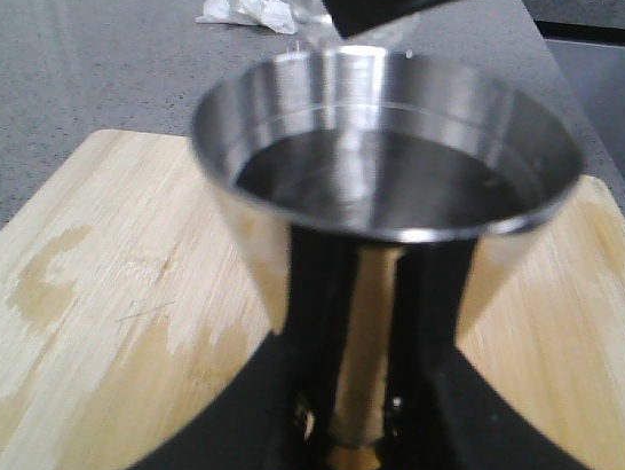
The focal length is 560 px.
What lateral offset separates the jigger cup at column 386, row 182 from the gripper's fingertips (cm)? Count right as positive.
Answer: 0.5
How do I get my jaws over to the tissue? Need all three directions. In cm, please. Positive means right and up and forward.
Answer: -9.5, 4.3, 41.5
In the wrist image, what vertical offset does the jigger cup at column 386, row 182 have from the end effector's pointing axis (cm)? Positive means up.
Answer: 3.9
